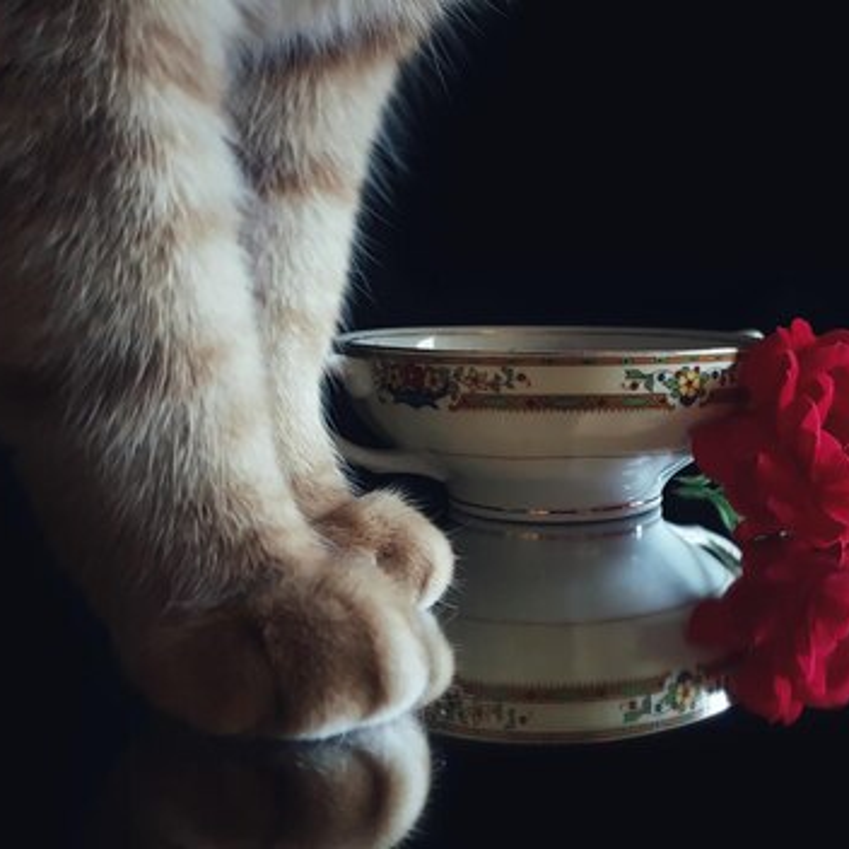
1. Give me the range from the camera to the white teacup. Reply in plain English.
Somewhere near 49.9 centimeters.
